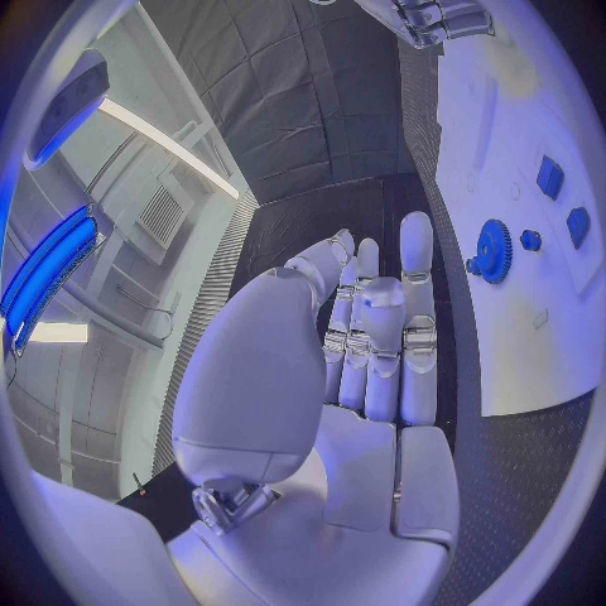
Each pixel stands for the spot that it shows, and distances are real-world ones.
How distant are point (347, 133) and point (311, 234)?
0.606 m

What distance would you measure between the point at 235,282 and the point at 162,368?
3.332ft

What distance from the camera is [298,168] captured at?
1.122m

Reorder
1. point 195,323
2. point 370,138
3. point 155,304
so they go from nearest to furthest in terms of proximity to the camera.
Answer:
point 370,138, point 195,323, point 155,304

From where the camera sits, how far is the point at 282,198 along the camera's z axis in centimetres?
132.2

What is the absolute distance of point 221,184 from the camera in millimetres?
1568

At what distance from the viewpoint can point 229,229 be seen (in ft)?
4.720

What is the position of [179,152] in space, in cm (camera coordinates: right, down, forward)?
(-108.0, -105.0, 101.1)

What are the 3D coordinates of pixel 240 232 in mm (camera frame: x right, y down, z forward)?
(-553, -489, 1348)

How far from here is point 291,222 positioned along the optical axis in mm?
1122

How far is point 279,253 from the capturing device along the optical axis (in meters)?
1.048

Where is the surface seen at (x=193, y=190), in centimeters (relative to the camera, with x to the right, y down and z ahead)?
(-157.5, -129.4, 190.7)

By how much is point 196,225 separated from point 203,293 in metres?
1.152

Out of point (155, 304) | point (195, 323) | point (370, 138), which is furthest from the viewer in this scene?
point (155, 304)

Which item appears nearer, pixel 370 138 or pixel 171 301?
pixel 370 138

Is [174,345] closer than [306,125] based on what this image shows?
No

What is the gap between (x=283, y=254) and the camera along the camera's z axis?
103.0 centimetres

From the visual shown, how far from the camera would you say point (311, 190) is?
120.7 centimetres

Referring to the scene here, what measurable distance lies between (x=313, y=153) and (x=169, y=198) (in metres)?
1.692

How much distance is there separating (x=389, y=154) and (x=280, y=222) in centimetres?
86.3

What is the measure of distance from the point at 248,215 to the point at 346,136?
969 mm

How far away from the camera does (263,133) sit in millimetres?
946

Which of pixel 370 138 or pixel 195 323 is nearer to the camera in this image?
pixel 370 138
